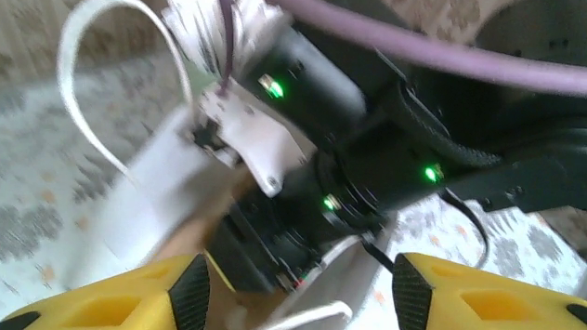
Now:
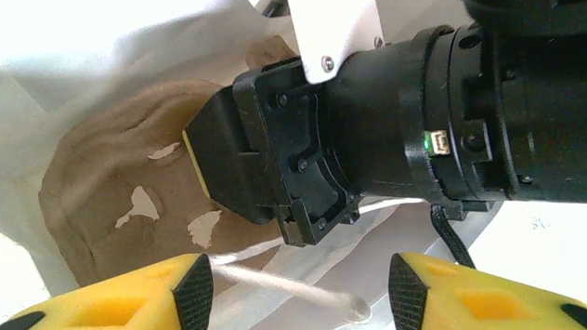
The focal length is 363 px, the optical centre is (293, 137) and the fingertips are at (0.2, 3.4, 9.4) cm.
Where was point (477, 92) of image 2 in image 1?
[337, 173]
